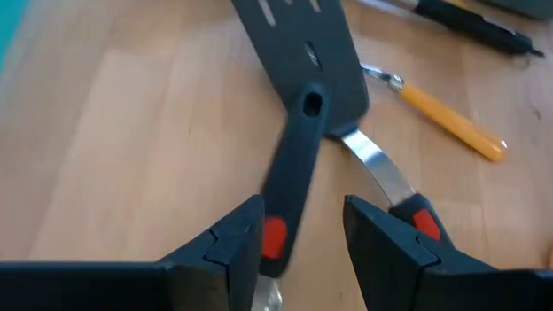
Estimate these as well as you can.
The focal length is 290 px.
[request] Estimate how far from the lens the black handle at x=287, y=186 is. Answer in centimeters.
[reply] Its depth is about 15.3 cm.
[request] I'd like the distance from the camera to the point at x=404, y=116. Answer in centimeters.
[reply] It's roughly 21.9 cm from the lens.
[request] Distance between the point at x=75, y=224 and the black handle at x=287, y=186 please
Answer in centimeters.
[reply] About 12.3 cm.
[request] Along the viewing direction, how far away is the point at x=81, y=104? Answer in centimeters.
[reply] About 18.5 cm from the camera.
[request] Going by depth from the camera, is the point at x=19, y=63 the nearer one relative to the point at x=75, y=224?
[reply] Nope
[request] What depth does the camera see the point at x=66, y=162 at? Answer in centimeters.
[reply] 17.2 cm.
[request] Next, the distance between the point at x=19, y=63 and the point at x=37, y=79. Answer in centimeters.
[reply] 1.7 cm or so.
